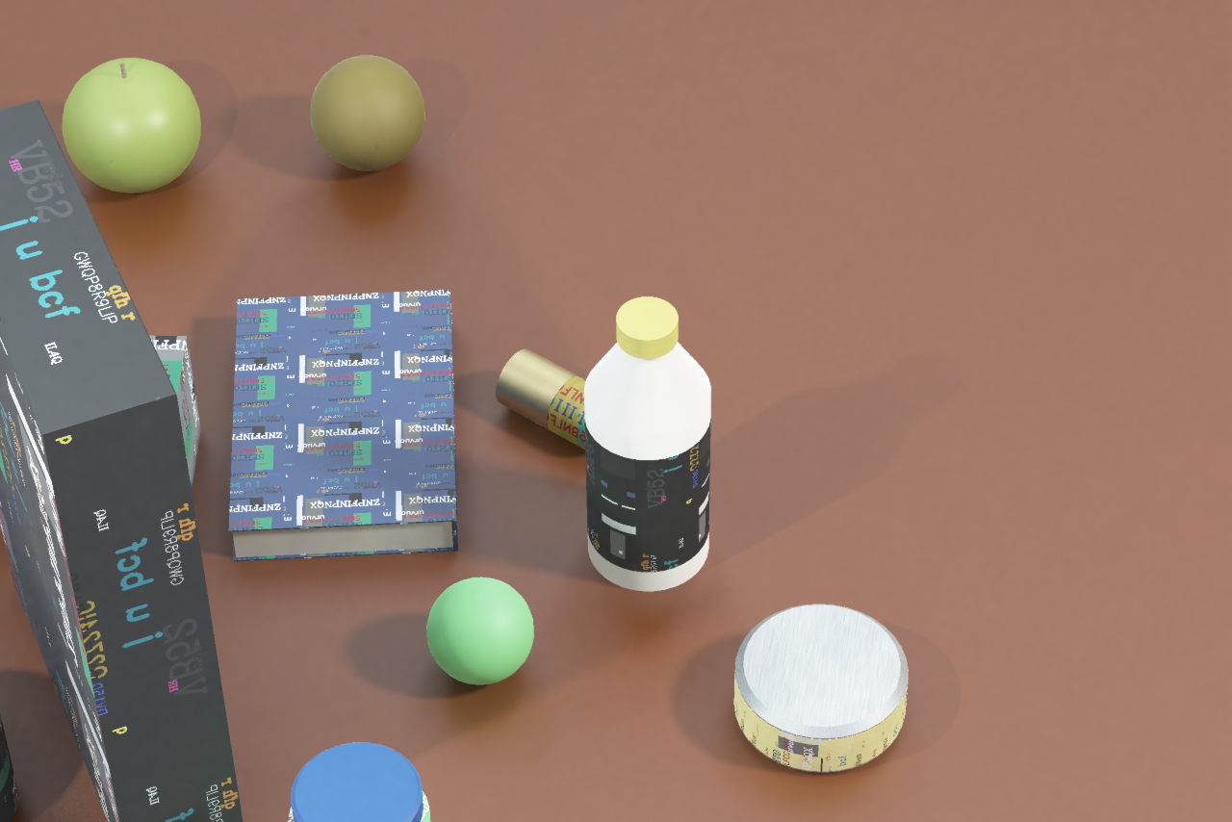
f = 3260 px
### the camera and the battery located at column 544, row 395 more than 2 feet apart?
Yes.

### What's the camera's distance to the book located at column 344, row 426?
Roughly 5.7 feet.

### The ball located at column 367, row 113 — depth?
Roughly 6.1 feet.

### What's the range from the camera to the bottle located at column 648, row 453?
Roughly 5.3 feet.

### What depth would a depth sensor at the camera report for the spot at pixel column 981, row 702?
Roughly 5.3 feet.

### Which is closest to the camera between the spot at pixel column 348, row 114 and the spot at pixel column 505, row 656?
The spot at pixel column 505, row 656.

